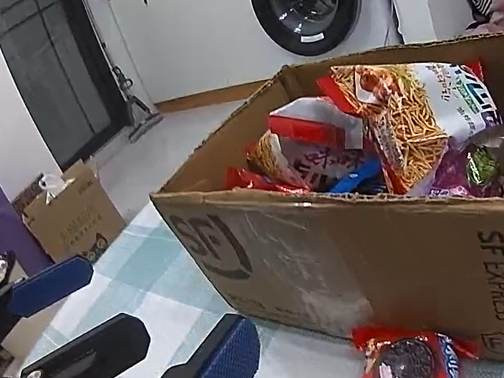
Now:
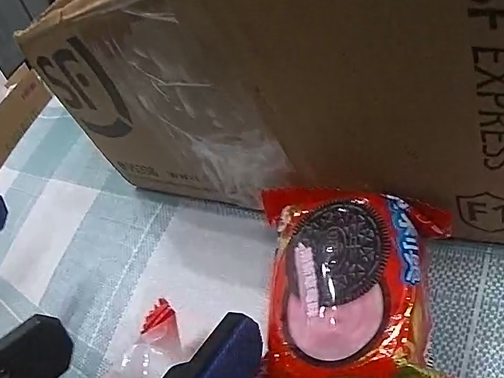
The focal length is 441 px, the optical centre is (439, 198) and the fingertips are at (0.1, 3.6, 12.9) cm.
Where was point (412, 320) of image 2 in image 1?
out of view
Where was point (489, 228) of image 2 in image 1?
[503, 353]
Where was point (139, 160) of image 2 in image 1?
[250, 296]
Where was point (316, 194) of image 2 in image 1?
[391, 331]
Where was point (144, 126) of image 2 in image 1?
[263, 277]
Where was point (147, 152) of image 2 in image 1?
[259, 292]
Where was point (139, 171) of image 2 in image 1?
[248, 303]
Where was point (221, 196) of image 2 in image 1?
[315, 326]
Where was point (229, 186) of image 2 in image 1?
[324, 321]
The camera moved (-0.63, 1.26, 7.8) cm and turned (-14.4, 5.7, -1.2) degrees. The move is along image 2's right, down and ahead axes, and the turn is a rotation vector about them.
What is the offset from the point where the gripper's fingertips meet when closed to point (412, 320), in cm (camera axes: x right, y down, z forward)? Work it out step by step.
In image 1: out of view, so can't triangulate
Depth by eye ≈ 11.0 cm
Right of the camera = (x - centre x) · depth / focal length = (412 - 439) · 11.0 / 441 = -0.7 cm
Down from the camera = (y - centre y) · depth / focal length = (320 - 198) · 11.0 / 441 = 3.0 cm
Offset = (right, down, depth) - fingertips = (-0.7, 3.0, 11.0) - (0.1, 3.6, 12.9) = (-0.8, -0.6, -1.9) cm
Between the fingers? yes
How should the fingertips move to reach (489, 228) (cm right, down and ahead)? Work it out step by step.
In image 1: (503, 353)
Lens distortion: too large to triangulate
Depth by eye ≈ 13.8 cm
Right of the camera = (x - centre x) · depth / focal length = (489 - 439) · 13.8 / 441 = 1.6 cm
Down from the camera = (y - centre y) · depth / focal length = (228 - 198) · 13.8 / 441 = 0.9 cm
Offset = (right, down, depth) - fingertips = (1.6, 0.9, 13.8) - (0.1, 3.6, 12.9) = (1.5, -2.7, 0.9) cm
Between the fingers? no
